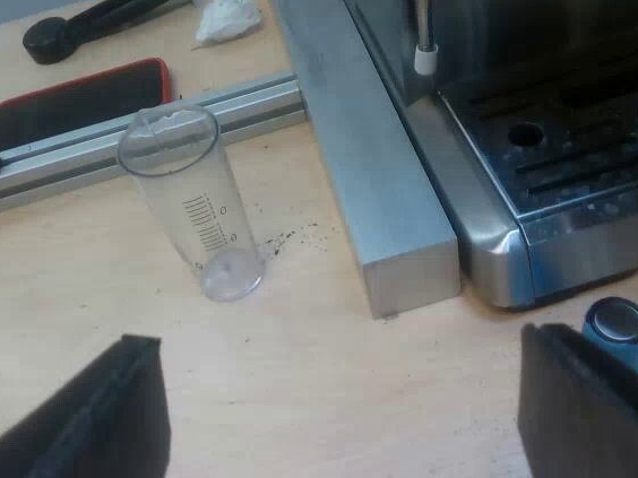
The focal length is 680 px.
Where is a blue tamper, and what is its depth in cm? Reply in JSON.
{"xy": [617, 326], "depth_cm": 28.3}
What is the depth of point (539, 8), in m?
0.397
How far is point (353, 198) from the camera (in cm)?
38.5
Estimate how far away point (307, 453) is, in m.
0.346
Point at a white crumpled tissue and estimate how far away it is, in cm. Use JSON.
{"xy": [227, 15], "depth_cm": 59.2}
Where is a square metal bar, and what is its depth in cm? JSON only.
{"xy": [365, 139], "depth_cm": 41.5}
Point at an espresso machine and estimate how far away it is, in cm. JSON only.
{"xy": [558, 162], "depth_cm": 36.4}
